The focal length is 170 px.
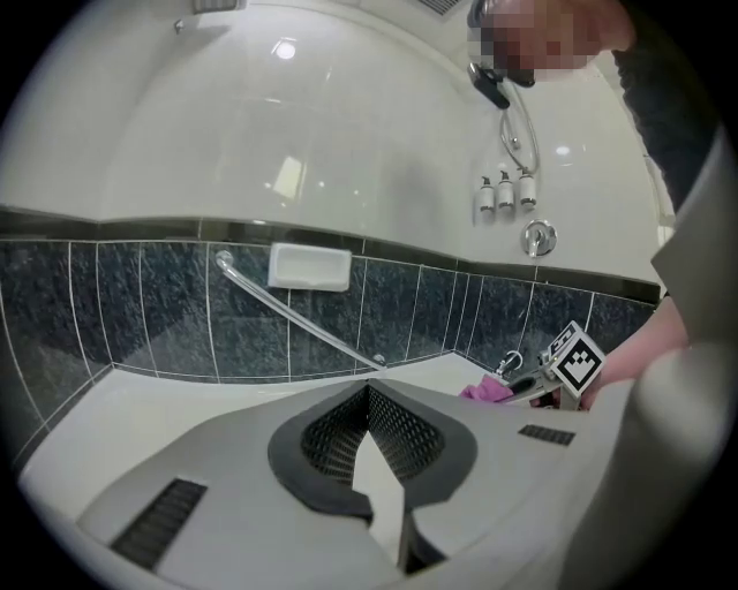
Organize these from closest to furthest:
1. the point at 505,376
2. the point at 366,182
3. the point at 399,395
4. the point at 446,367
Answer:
the point at 399,395
the point at 366,182
the point at 505,376
the point at 446,367

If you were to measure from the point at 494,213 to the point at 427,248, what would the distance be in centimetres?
39.1

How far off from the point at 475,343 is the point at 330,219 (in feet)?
2.709

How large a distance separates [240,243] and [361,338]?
0.472 metres

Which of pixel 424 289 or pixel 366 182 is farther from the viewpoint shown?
pixel 424 289

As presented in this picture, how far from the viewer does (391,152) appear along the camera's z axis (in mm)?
510

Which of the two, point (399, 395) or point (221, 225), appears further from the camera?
point (221, 225)

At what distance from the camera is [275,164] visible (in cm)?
38.2

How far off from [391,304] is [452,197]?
0.548 m

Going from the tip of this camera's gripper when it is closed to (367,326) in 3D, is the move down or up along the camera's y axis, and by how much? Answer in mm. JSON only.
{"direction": "down", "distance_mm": 70}

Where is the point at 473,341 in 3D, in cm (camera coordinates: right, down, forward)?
(53.5, 24.7, 74.3)

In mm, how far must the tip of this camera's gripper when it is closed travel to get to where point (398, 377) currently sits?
617

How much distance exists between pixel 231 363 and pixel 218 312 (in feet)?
0.529

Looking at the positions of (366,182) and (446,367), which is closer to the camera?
(366,182)

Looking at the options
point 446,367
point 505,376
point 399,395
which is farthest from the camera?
point 446,367

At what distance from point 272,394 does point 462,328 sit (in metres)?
0.879

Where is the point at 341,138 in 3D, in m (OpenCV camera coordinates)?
(-0.066, -0.478, 0.436)

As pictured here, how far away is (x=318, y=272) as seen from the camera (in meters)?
0.461

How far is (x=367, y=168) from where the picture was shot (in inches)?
19.27

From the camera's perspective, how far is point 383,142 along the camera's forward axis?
1.610ft

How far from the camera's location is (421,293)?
67.0 cm

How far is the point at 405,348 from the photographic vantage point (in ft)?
2.251

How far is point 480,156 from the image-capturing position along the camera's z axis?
649 millimetres

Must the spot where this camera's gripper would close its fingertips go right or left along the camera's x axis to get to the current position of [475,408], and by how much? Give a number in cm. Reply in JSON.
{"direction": "right", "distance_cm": 4.6}

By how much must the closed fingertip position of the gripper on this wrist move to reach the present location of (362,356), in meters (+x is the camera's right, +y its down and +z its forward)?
(-0.010, 0.147, 0.398)

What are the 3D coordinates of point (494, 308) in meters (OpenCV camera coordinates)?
(0.579, 0.076, 0.659)

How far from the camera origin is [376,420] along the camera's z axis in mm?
93
